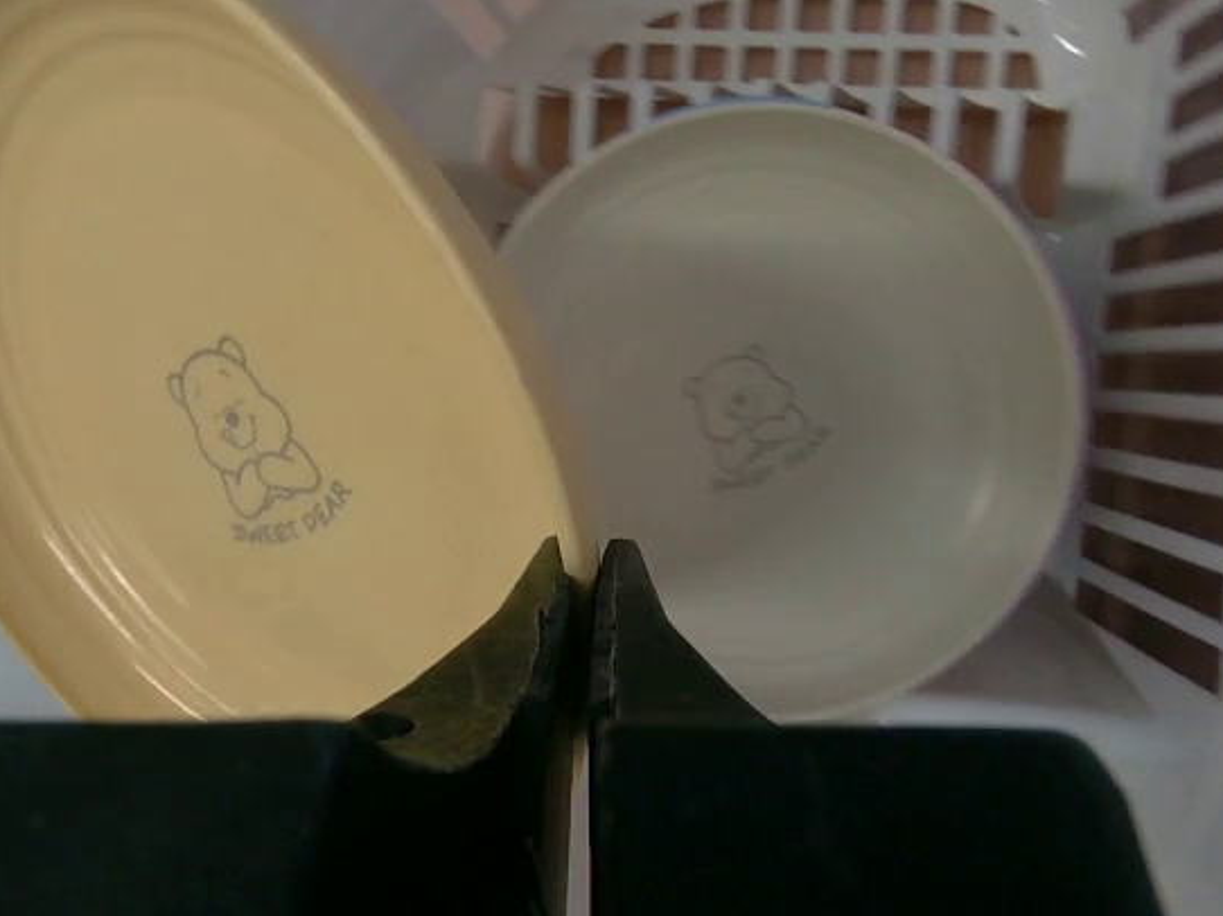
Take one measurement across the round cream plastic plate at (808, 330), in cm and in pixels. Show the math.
Real span ≈ 19.9 cm
Edges: (722, 107), (924, 677)
Apparent span = √((924 - 722)² + (677 - 107)²) = 605 px
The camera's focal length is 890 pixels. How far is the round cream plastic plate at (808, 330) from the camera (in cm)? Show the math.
Depth = focal length × real span / apparent span = 890 × 19.9 / 605 = 29.3 cm
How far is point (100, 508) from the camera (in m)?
0.219
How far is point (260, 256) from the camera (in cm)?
16.5
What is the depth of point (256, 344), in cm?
17.6
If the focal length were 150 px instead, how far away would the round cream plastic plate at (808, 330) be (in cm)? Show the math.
Depth = focal length × real span / apparent span = 150 × 19.9 / 605 = 4.9 cm
